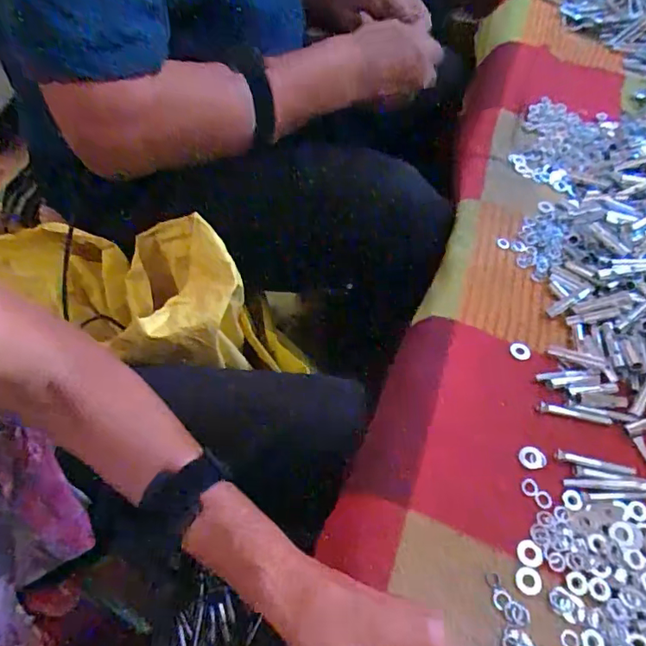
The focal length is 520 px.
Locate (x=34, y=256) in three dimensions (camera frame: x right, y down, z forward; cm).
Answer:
(-36.3, -8.3, 66.1)

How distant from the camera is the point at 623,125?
60.4 cm

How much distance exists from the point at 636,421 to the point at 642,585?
4.79 inches

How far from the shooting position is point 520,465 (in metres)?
0.39

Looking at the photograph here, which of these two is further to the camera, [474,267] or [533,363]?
[474,267]

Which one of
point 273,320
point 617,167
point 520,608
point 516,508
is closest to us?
point 520,608

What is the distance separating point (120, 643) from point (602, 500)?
492 millimetres

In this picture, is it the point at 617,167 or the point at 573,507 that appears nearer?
the point at 573,507

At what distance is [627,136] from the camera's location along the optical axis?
592 mm

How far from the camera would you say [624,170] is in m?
0.56

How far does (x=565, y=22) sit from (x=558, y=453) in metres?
0.68

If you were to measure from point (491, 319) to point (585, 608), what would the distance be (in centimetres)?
23.0

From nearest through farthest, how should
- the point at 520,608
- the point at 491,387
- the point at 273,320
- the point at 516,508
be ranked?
the point at 520,608, the point at 516,508, the point at 491,387, the point at 273,320

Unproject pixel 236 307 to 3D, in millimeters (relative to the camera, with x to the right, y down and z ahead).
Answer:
(-85, -15, 514)

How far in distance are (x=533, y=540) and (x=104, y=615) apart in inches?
17.46

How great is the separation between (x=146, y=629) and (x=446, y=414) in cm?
40.2

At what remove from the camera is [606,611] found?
0.34 metres

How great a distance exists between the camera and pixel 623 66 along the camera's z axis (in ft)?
2.41

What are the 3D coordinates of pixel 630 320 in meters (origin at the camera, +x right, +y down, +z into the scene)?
(0.266, -0.002, 0.453)

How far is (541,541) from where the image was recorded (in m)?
0.36

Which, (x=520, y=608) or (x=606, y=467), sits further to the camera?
(x=606, y=467)

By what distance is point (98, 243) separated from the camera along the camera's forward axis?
2.022 feet

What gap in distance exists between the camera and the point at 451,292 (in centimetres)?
48.4
